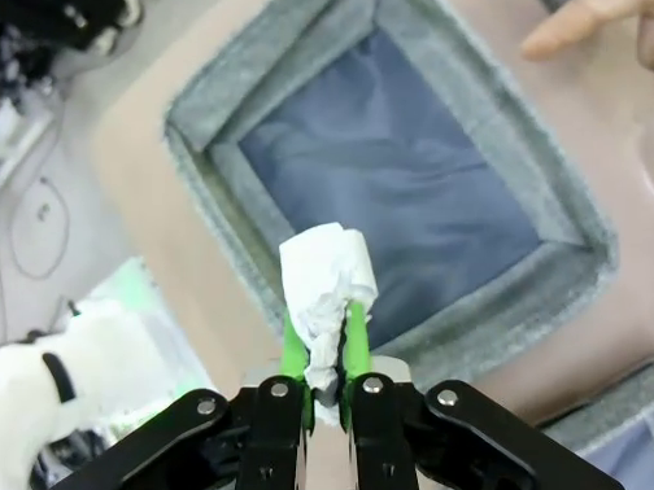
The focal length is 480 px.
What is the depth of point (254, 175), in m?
0.401
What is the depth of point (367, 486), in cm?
7.5
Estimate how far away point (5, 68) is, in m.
1.936
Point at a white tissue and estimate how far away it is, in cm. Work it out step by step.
Pixel: (325, 262)
Opposite edges: (289, 316), (376, 293)
Apparent size = √((376 − 289)² + (316 − 293)²) = 90 px
Actual size ≈ 2.7 cm
Depth = focal length × actual size / apparent size = 480 × 2.7 / 90 = 14.4 cm
